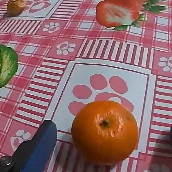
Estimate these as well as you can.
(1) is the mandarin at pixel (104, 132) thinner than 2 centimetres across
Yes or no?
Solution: No.
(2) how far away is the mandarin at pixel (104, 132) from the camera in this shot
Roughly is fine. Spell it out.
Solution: Nine centimetres.
